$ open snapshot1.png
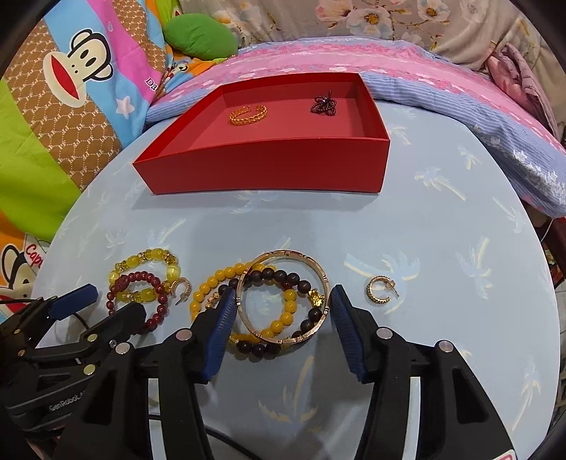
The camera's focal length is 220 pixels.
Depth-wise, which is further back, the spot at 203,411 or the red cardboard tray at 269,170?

the red cardboard tray at 269,170

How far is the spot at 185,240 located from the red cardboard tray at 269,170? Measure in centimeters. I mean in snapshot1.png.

9.1 cm

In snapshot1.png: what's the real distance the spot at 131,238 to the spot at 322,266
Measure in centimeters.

19.2 cm

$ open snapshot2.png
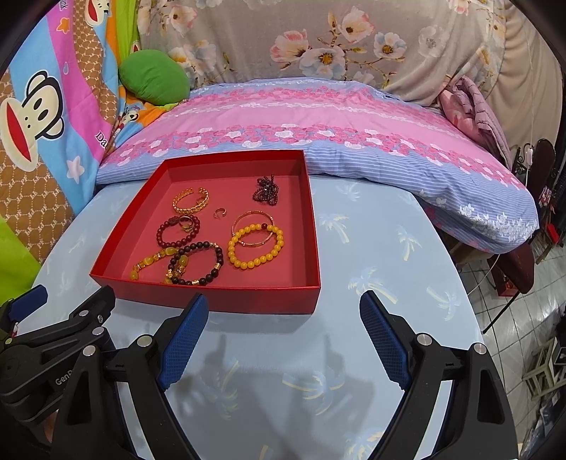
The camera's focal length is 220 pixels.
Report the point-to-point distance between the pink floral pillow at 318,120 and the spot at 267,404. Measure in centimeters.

55.2 cm

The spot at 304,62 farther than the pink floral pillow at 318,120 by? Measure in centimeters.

30.6 cm

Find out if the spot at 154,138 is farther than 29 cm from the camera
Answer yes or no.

yes

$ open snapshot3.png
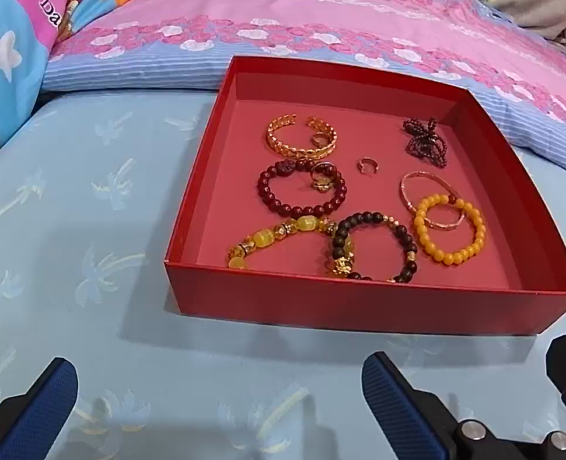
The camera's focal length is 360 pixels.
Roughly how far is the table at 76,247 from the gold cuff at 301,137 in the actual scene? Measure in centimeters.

20.3 cm

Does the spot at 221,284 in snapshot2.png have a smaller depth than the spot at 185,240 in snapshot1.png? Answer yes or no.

no

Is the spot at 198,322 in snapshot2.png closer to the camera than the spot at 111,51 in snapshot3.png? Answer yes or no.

yes

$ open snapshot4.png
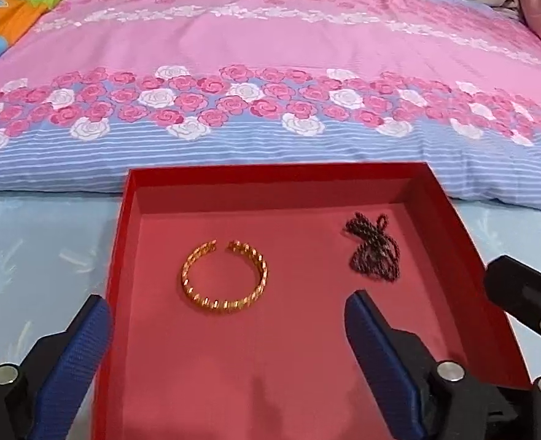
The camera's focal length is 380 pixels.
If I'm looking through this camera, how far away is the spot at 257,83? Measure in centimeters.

38.6 cm

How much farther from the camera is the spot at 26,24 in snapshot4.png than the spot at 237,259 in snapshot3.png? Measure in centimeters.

25.1 cm

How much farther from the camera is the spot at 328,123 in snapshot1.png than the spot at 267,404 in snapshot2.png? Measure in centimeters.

10.6 cm

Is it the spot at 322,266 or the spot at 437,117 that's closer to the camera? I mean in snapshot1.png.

the spot at 322,266

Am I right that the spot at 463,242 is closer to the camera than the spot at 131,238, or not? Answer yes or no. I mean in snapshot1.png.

yes

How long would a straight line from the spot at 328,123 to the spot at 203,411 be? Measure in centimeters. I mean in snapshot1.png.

31.0 cm

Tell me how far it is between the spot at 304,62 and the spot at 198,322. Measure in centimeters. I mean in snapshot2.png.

112.1 cm

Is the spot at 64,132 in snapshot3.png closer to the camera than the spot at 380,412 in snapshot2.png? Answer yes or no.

no

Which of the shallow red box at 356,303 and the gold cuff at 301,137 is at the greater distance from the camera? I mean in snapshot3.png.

the gold cuff

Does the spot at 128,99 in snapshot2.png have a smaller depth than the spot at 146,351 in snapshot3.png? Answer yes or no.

no

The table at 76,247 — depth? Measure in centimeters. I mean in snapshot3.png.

21.1 cm

